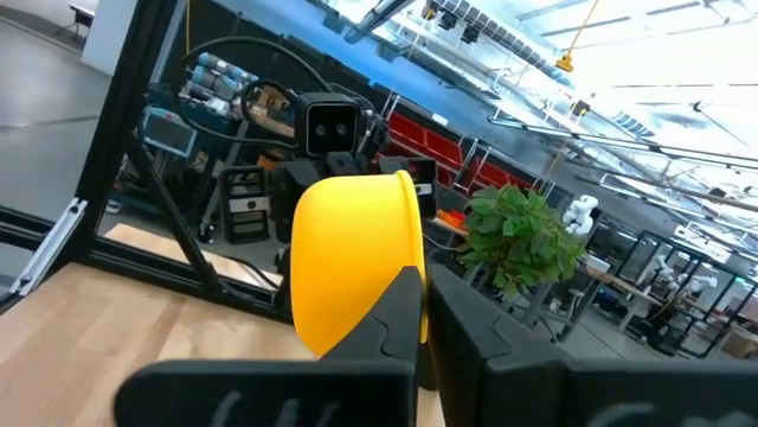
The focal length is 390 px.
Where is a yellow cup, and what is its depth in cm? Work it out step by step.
Pixel: (357, 225)
Edge pixels: (291, 269), (423, 257)
Apparent size = √((423 - 291)² + (269 - 257)²) = 133 px
Real size ≈ 4.1 cm
Depth = focal length × real size / apparent size = 390 × 4.1 / 133 = 12.0 cm
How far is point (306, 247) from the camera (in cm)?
11.6
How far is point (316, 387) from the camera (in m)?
0.035
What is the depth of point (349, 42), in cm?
473.6
